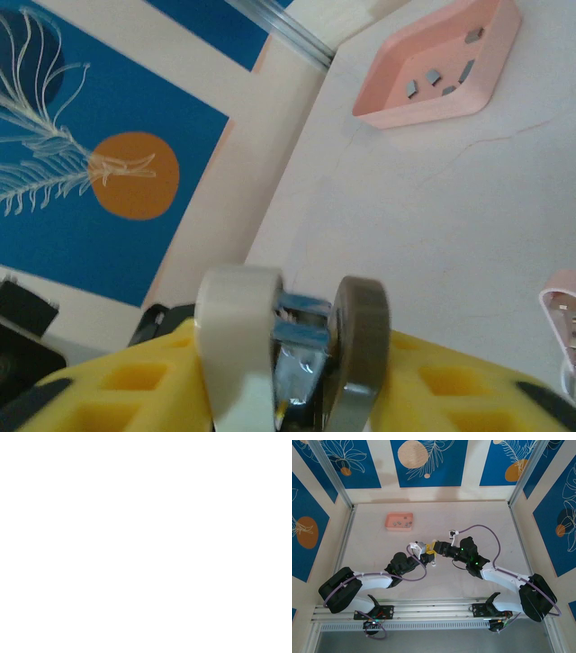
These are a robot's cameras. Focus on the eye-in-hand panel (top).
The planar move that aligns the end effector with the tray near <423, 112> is 0.144 m to the right and 0.001 m up.
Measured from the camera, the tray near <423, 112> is 0.381 m away.
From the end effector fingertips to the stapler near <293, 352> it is 0.018 m.
